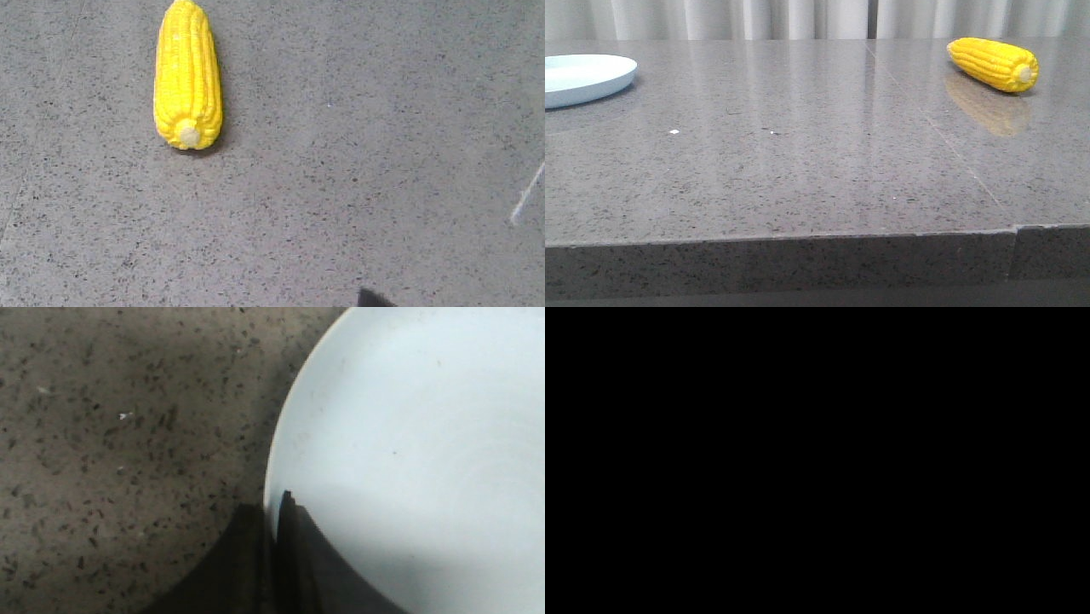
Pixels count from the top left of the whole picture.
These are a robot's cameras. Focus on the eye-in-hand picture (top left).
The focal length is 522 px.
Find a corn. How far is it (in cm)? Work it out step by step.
Pixel: (187, 72)
Edges: (155, 72), (220, 72)
Apparent span = 220 − 155 = 65 px
True span ≈ 5.0 cm
Depth = focal length × true span / apparent span = 522 × 5.0 / 65 = 40.2 cm
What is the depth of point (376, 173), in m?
0.38
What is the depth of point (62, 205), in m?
0.36
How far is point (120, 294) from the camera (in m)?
0.32
